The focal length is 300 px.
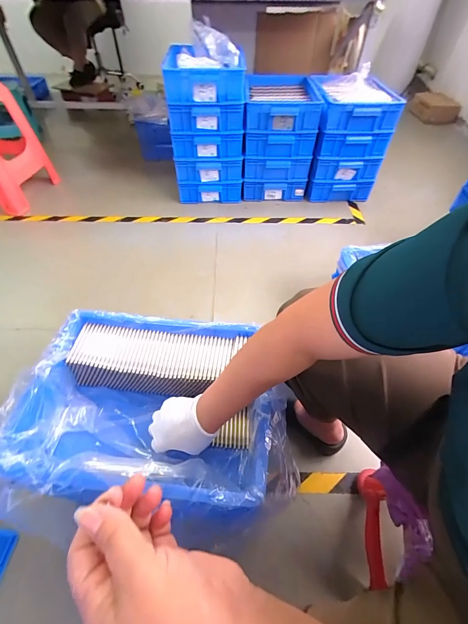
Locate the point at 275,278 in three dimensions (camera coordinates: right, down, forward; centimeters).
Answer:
(16.0, -13.0, 115.9)

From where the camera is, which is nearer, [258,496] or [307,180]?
[258,496]

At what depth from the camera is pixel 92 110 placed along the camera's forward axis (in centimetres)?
187.2

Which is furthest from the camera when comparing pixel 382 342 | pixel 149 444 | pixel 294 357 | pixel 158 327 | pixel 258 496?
pixel 158 327

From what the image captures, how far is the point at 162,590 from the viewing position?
0.163 meters

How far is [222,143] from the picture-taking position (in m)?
1.204

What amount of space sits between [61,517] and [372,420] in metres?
0.487

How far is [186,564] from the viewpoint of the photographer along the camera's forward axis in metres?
0.178

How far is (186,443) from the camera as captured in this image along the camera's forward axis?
48.0 cm

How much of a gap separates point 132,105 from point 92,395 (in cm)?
162.2

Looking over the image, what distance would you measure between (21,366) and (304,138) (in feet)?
4.381

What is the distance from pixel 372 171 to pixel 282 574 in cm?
143.0

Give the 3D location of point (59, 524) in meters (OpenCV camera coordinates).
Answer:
(-0.267, 0.326, 0.460)

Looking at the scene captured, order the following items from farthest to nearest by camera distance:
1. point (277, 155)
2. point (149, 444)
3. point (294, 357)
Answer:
point (277, 155), point (149, 444), point (294, 357)

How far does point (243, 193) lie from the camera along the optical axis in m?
1.383

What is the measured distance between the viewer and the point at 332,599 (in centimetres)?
56.9

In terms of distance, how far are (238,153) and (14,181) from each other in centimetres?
92.4

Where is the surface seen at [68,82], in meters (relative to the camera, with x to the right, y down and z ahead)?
(-1.055, -1.463, 1.910)

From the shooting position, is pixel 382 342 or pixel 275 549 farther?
pixel 275 549

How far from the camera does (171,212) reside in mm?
1453

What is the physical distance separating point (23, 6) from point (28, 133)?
903 mm

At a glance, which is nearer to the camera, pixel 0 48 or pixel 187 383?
pixel 187 383

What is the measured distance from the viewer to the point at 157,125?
1.462 meters
